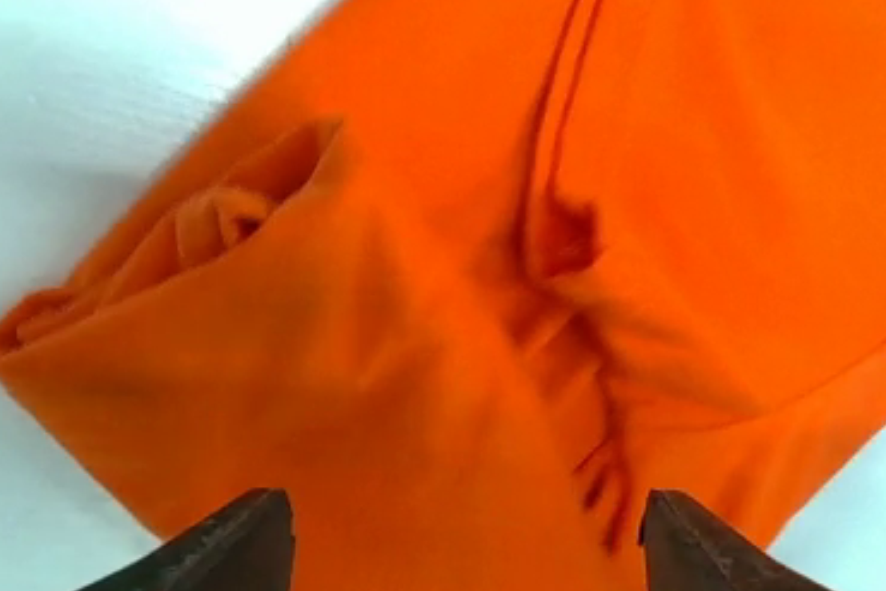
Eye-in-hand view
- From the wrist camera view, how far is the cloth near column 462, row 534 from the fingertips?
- 0.064 m
